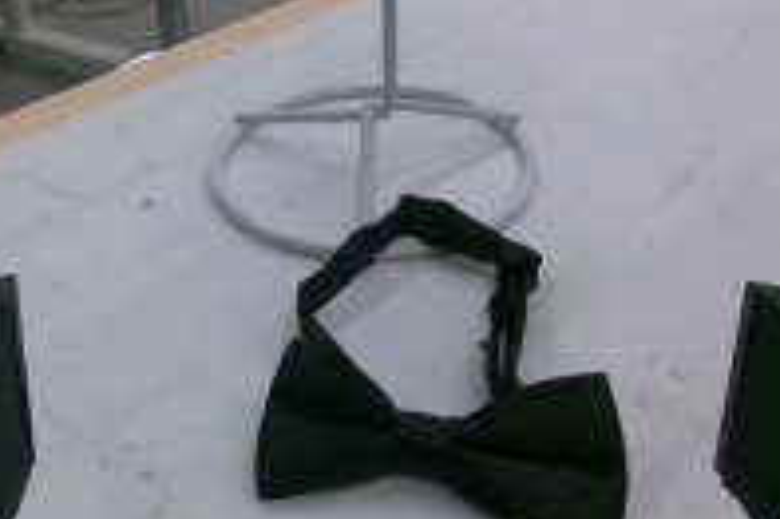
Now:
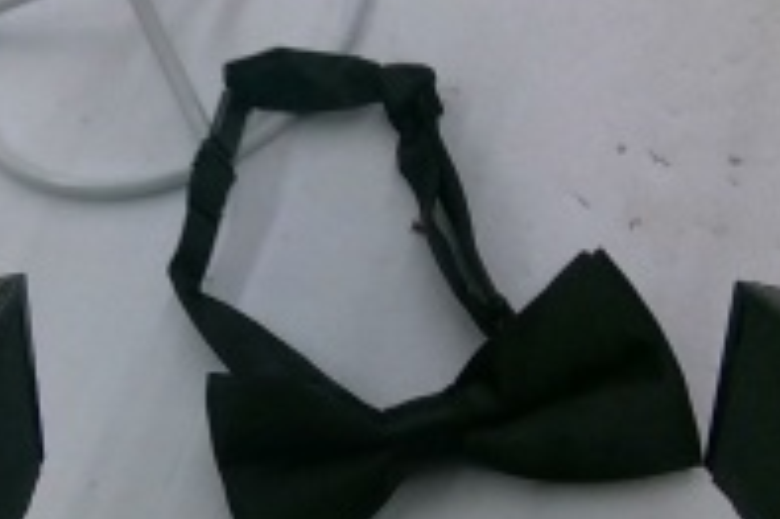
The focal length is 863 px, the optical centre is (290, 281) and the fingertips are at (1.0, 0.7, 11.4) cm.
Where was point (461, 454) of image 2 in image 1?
[445, 461]
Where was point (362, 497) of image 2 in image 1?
[357, 463]
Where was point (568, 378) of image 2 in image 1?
[543, 445]
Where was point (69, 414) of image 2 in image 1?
[177, 348]
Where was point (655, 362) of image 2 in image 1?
[610, 467]
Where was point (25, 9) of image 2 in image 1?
[287, 127]
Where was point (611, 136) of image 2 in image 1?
[649, 350]
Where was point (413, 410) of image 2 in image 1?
[424, 418]
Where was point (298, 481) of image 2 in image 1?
[316, 431]
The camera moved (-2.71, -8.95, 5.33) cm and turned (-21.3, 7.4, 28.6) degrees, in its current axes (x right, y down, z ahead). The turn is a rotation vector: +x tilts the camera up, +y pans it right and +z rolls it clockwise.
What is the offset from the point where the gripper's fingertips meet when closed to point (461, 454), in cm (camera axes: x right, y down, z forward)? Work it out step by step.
Match in image 1: (445, 461)
Lens distortion: small
Without the rotation = (445, 461) rotated by (21.3, -7.4, -28.6) degrees = (323, 81)
Disparity in y = 81 - 454 = -373 px
Pixels from centre = 81 - 281 = -200 px
Depth = (focal length · move down - pixels from centre · move ahead) / disparity = (863 · (-8.95) - (-200) · 5.33) / (-373) = (-7723.85 - (-1066)) / (-373) = -6657.85 / (-373) = 17.8 cm
Right of the camera = (x - centre x) · depth / focal length = (461 - 290) · 17.8 / 863 = 3.5 cm
Down from the camera = (y - centre y) · depth / focal length = (454 - 281) · 17.8 / 863 = 3.6 cm
Offset = (right, down, depth) - fingertips = (3.5, 3.6, 17.8) - (1.0, 0.7, 11.4) = (2.5, 2.9, 6.4) cm
Between the fingers? no
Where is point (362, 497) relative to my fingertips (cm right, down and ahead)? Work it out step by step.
Match in image 1: (357, 463)
Lens distortion: small
Without the rotation = (357, 463) rotated by (21.3, -7.4, -28.6) degrees = (248, 125)
Disparity in y = 125 - 497 = -372 px
Pixels from centre = 125 - 281 = -156 px
Depth = (focal length · move down - pixels from centre · move ahead) / disparity = (863 · (-8.95) - (-156) · 5.33) / (-372) = (-7723.85 - (-831.48)) / (-372) = -6892.37 / (-372) = 18.5 cm
Right of the camera = (x - centre x) · depth / focal length = (362 - 290) · 18.5 / 863 = 1.5 cm
Down from the camera = (y - centre y) · depth / focal length = (497 - 281) · 18.5 / 863 = 4.6 cm
Offset = (right, down, depth) - fingertips = (1.5, 4.6, 18.5) - (1.0, 0.7, 11.4) = (0.5, 3.9, 7.1) cm
Between the fingers? no
